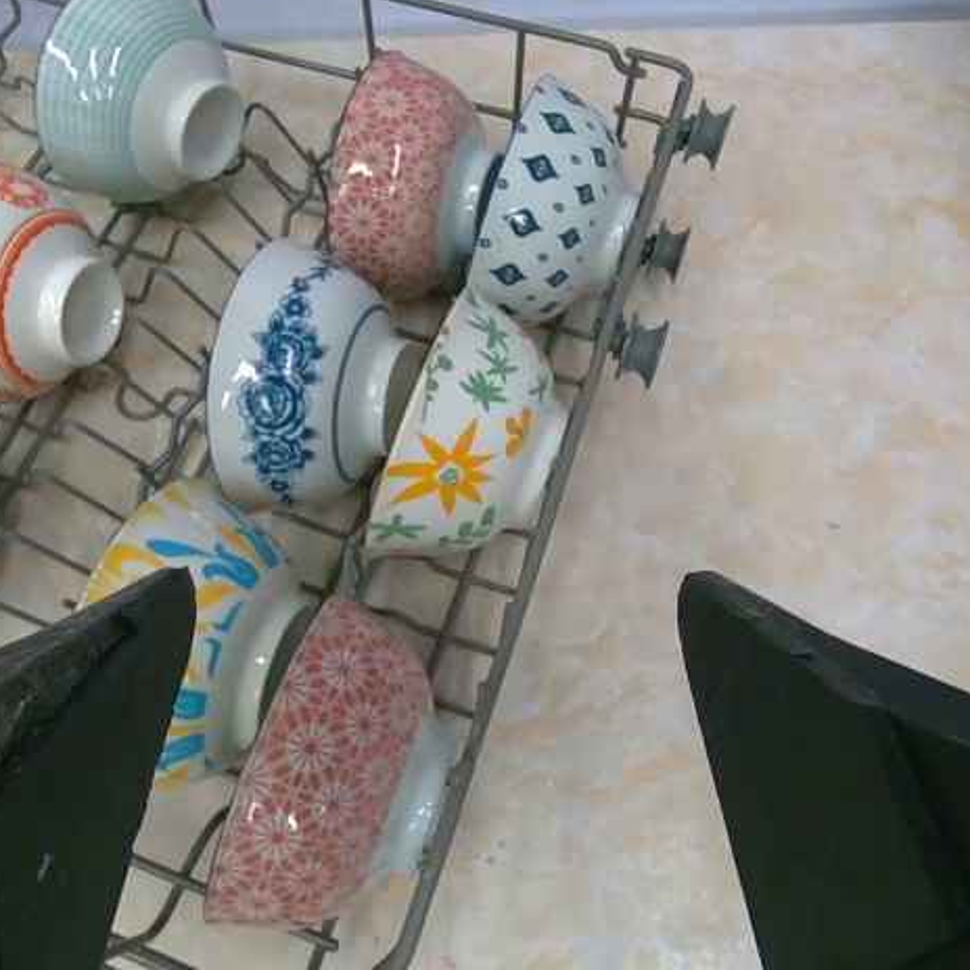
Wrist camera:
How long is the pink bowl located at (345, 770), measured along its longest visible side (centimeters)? Approximately 9.2 cm
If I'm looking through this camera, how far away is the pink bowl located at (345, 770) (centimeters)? Approximately 23.8 cm
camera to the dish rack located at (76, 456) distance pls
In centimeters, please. Approximately 40.9 cm
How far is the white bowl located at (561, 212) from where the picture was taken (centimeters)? Approximately 33.2 cm
